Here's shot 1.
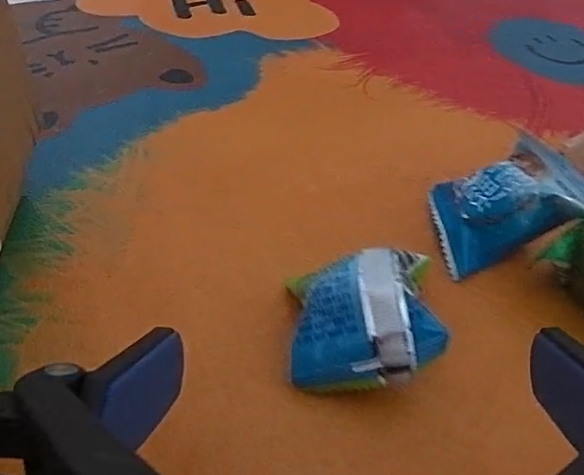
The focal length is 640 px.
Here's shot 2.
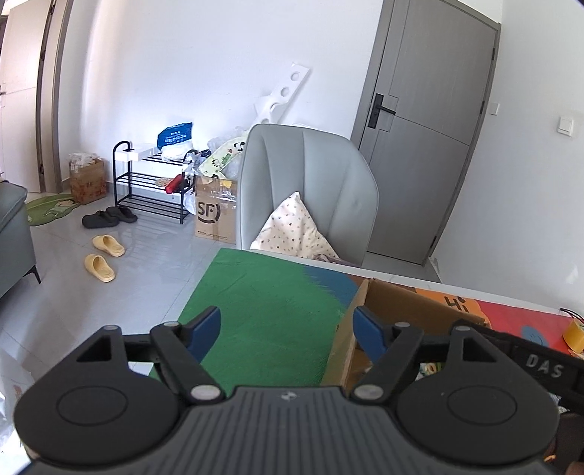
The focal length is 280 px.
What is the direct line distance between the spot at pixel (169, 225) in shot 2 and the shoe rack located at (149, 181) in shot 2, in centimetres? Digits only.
41.0
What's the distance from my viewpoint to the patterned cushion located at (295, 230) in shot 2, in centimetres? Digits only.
78.8
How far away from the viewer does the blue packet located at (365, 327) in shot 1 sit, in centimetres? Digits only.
17.9
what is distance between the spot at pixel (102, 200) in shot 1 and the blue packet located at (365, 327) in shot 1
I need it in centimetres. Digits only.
12.5
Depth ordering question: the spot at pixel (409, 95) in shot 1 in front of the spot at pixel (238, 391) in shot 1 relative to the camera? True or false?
False.
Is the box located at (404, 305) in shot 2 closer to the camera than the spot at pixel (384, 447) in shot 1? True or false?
False.
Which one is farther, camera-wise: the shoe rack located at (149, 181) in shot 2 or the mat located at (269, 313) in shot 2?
shoe rack
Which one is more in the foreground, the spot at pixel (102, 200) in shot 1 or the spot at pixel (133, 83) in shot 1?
spot at pixel (102, 200) in shot 1
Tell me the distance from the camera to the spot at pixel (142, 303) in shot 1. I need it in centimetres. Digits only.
21.3
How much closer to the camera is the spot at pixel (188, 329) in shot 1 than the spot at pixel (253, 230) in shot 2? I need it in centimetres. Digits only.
51.1
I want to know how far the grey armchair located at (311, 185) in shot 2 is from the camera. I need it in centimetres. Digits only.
85.6
